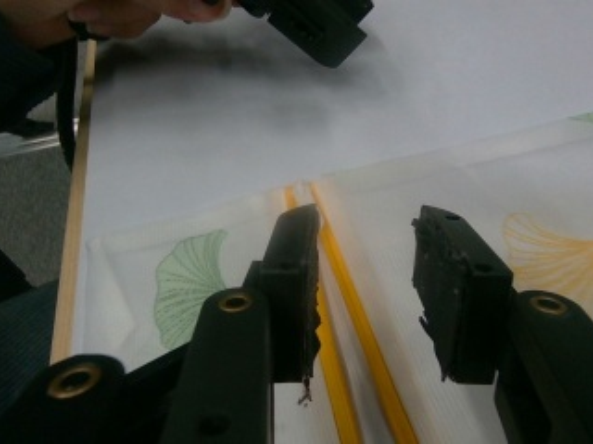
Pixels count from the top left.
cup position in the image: Can't see any cup
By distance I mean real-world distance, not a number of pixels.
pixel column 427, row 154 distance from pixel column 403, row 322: 8.6 centimetres
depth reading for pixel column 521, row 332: 6.3 centimetres
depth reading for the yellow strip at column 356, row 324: 14.6 centimetres
